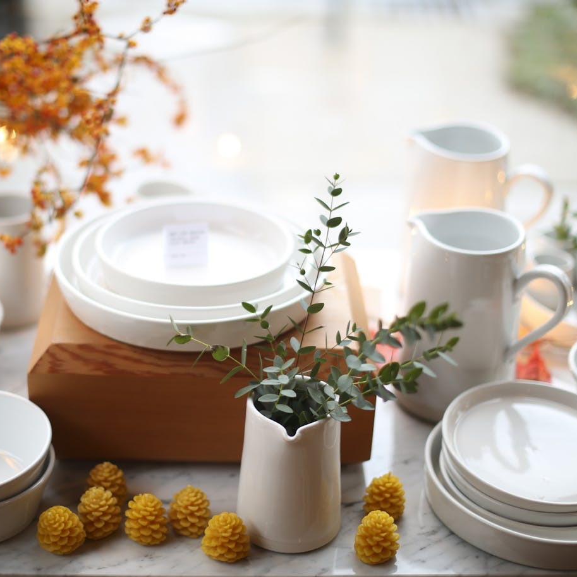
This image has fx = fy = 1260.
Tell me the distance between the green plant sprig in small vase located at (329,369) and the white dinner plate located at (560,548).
27 cm
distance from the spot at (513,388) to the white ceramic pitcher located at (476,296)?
10 cm
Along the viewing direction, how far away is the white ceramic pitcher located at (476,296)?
126 cm
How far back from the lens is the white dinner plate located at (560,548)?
113 cm
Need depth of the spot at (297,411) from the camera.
113 cm
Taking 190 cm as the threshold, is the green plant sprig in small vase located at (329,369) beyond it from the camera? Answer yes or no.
no
